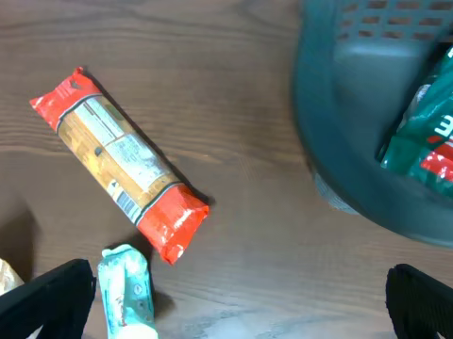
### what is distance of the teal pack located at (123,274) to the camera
About 35.3 centimeters.

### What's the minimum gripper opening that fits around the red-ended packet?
Maybe 7.9 centimeters.

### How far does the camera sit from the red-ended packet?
I'd estimate 37.2 centimeters.

